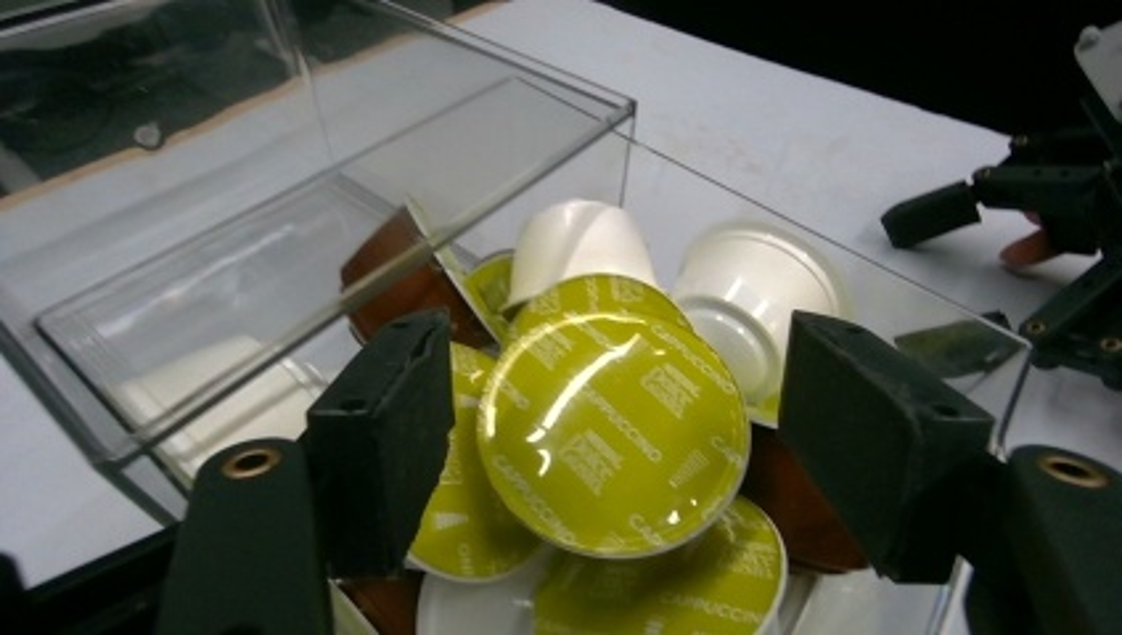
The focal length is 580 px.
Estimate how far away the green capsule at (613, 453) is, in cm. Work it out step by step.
True size ≈ 4.6 cm
Opposite edges: (613, 313), (613, 556)
Size in the image = 556 - 313 = 243 px
Distance from the camera = focal length · true size / size in the image = 580 · 4.6 / 243 = 11.0 cm
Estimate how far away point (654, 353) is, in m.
0.112
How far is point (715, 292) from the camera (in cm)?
15.0
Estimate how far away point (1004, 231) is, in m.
0.332
